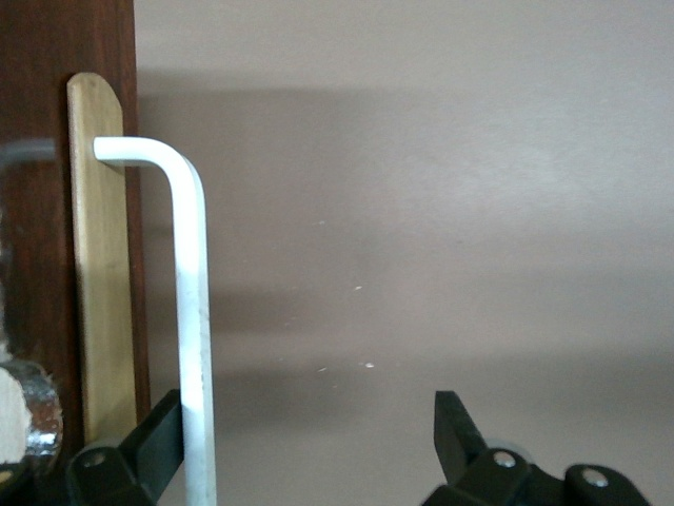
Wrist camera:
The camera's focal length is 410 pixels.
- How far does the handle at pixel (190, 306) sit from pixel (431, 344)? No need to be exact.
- 194 millimeters
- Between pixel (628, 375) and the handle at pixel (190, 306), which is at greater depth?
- pixel (628, 375)
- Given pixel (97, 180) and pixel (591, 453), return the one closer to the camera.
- pixel (97, 180)
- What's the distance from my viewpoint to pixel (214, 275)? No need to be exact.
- 281 millimeters
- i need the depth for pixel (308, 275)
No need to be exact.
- 281 millimeters
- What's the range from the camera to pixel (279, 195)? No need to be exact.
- 279 millimeters
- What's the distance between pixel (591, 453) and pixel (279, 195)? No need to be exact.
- 285 millimeters
